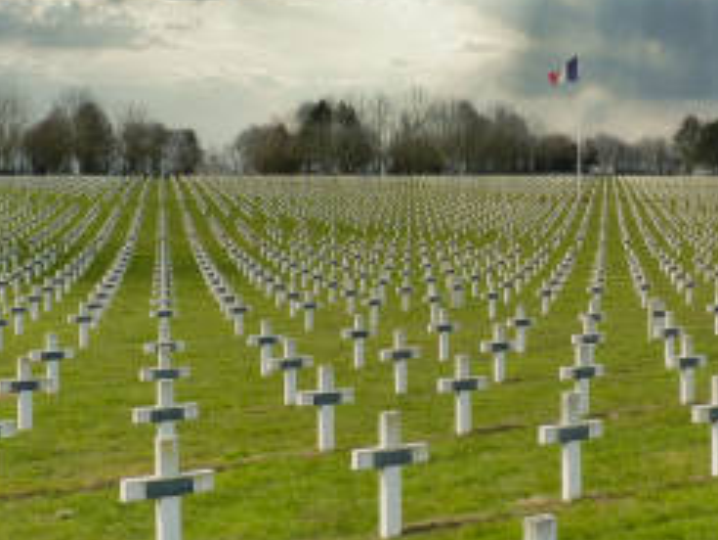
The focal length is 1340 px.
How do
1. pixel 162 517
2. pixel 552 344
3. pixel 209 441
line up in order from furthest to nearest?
pixel 552 344 → pixel 209 441 → pixel 162 517

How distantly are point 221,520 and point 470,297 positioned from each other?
16775 millimetres

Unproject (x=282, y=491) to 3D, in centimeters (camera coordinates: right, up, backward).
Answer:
(-58, -173, -1064)

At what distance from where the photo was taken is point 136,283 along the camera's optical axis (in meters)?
31.6

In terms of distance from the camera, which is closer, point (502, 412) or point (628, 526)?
point (628, 526)

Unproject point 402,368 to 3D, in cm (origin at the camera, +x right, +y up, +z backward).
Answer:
(53, -116, -1579)

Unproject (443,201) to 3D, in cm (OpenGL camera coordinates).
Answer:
(403, 323, -6308)

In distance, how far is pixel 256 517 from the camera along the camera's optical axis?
9.80 metres

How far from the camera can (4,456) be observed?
12731 mm

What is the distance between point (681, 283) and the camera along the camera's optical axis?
27.2m

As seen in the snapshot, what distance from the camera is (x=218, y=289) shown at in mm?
26317

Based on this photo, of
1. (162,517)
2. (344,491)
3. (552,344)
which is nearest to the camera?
(162,517)

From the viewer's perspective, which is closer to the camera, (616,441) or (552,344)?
(616,441)

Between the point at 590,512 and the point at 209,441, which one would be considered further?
the point at 209,441

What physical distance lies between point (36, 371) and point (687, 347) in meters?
8.40

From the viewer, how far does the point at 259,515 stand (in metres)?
9.88

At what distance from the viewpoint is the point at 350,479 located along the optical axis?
1096cm

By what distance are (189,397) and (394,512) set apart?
7244 mm

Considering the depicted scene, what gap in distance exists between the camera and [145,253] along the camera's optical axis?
3981 cm

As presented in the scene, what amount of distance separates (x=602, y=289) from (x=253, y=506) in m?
17.4

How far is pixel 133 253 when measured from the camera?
39.5 meters

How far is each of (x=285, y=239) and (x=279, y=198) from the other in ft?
80.4

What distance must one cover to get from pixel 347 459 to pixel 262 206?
5126 centimetres
